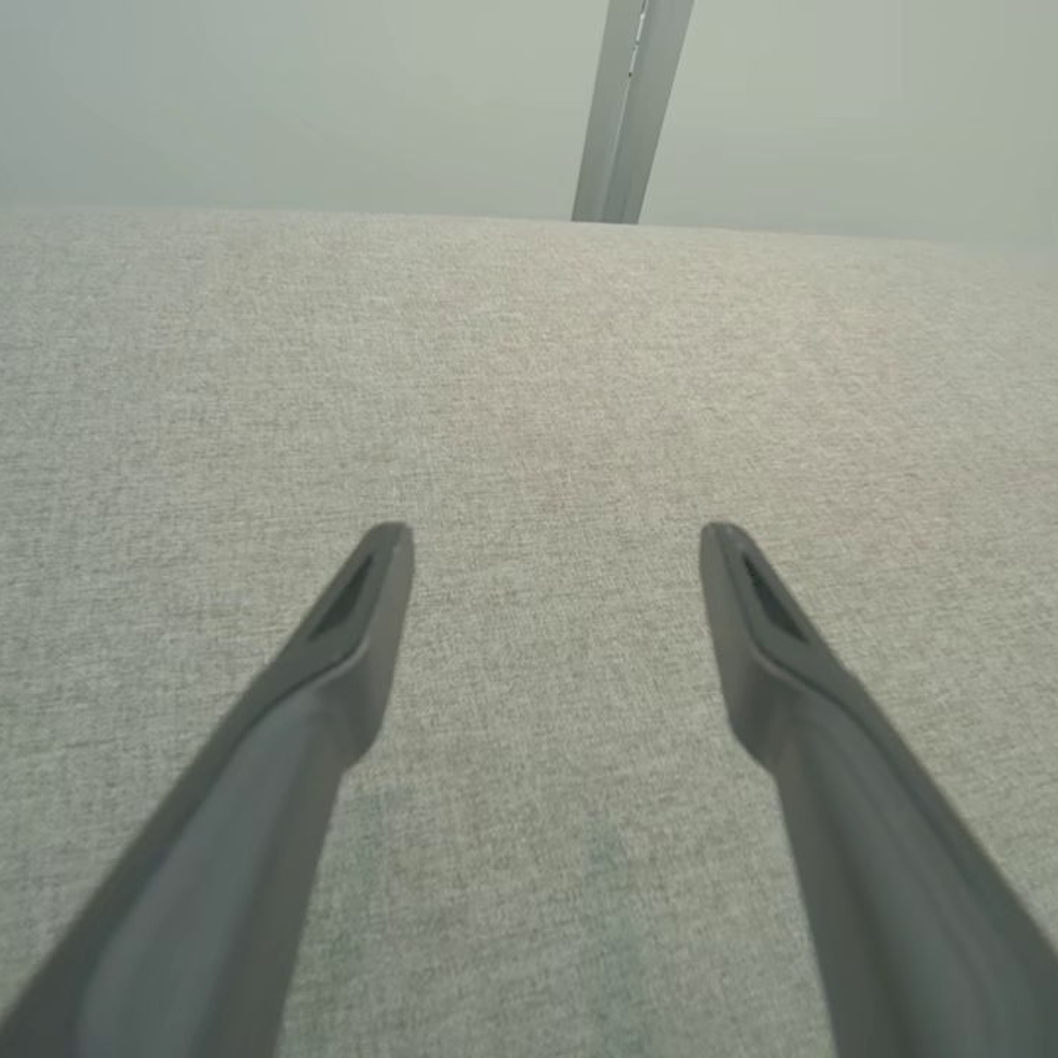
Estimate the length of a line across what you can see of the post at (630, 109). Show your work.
Real span ≈ 7.0 cm
Edge pixels: (592, 103), (664, 116)
Span in the image = √((664 - 592)² + (116 - 103)²) = 73 px
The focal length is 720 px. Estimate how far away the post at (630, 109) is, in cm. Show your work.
Distance from the camera = focal length × real span / span in the image = 720 × 7.0 / 73 = 69.0 cm
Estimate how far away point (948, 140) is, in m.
0.75
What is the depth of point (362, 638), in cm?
8.1
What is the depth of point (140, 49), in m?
0.51
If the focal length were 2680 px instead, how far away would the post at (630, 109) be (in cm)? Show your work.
Distance from the camera = focal length × real span / span in the image = 2680 × 7.0 / 73 = 257.0 cm
